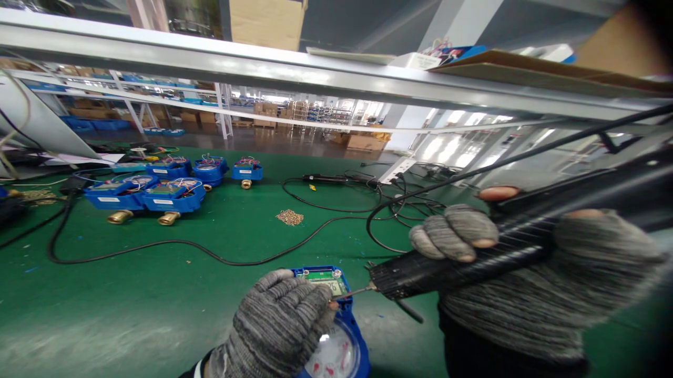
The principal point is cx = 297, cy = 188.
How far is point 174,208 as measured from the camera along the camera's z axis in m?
0.414

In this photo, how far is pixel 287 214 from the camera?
1.671ft

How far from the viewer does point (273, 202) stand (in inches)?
22.73

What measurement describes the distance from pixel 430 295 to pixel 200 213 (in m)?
0.544

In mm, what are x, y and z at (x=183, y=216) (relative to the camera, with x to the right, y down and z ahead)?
(-332, 109, 476)

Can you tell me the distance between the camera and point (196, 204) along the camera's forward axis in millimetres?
436

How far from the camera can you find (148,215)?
475 mm

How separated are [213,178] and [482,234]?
2.154ft

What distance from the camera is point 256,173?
2.103ft

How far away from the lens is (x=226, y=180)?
0.738 meters

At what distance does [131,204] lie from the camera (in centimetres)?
41.8

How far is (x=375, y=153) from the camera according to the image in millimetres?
5817

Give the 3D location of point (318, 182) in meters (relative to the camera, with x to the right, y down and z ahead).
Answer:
(0.105, -0.039, 0.789)

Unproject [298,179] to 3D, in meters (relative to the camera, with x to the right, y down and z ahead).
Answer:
(0.009, -0.052, 0.752)
